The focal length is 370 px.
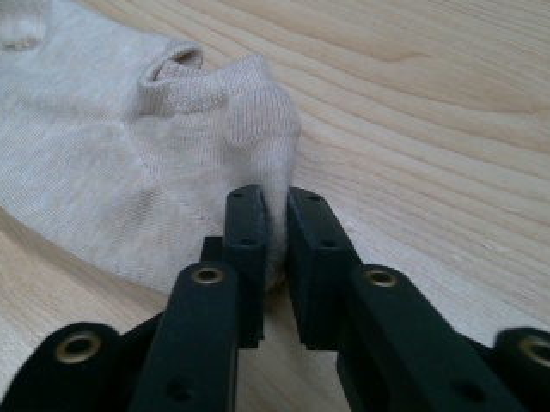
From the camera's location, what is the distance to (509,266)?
0.117m

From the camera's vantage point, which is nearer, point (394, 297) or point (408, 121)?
point (394, 297)

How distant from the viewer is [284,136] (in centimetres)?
9.9

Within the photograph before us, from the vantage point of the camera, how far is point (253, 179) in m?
0.097

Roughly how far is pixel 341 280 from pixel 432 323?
0.064ft

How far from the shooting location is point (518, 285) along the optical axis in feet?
0.377

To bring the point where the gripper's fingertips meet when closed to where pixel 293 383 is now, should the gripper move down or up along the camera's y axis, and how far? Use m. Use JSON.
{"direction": "down", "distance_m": 0.041}

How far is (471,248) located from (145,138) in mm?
104

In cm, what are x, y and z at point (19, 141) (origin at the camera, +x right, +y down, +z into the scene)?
(-7.9, -2.0, 10.8)

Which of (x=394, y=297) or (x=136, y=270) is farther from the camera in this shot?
(x=136, y=270)

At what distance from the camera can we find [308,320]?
0.077 metres

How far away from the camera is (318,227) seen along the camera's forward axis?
0.268 ft

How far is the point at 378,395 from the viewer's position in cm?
6.0

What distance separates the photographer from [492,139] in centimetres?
14.1

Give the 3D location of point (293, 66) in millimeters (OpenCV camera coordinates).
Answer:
(7, -59, 158)

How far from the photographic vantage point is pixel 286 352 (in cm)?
10.4

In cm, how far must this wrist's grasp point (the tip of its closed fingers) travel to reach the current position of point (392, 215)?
4.1

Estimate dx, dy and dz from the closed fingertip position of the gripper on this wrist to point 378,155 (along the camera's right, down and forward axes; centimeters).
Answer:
(3.8, -2.4, 2.3)

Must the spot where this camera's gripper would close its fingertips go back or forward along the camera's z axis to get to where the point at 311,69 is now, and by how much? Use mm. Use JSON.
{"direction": "forward", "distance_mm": 44}

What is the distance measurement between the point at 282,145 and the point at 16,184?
75 mm

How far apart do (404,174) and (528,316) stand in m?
0.054

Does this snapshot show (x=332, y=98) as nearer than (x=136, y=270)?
No

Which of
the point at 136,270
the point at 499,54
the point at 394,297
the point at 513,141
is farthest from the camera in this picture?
the point at 499,54

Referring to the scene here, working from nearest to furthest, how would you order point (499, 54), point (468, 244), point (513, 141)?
point (468, 244) < point (513, 141) < point (499, 54)

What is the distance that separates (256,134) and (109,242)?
1.85 inches

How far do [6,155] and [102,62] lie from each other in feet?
0.152

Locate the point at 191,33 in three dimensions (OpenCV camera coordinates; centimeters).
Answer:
(-3.8, -7.9, 16.8)
